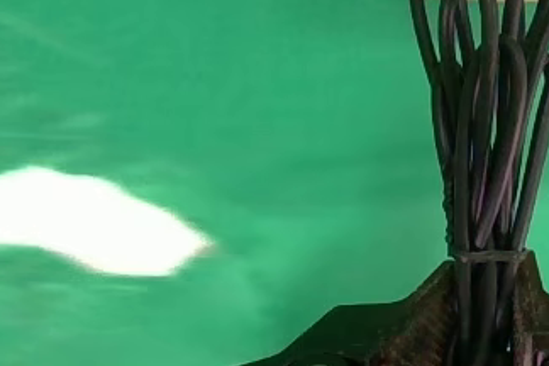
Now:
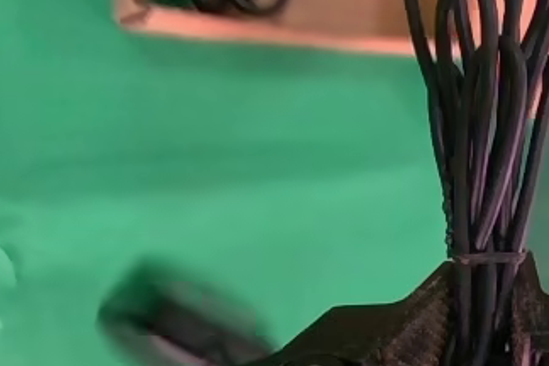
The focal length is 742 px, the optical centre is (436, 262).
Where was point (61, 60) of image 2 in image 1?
[319, 31]
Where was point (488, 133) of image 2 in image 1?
moved
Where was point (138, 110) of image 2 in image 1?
[407, 94]
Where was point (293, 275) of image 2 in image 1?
out of view
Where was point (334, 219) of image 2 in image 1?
out of view
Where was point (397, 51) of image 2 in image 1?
out of view
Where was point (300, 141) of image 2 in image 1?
out of view
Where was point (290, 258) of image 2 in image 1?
out of view
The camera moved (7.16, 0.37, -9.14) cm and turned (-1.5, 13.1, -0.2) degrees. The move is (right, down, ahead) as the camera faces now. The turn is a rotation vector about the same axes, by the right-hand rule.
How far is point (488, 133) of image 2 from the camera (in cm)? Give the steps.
Match in image 1: it moved, so can't triangulate
Depth by eye ~ 13.9 cm
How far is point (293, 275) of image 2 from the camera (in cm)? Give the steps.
Match in image 1: out of view, so can't triangulate
Depth by eye ~ 41.6 cm
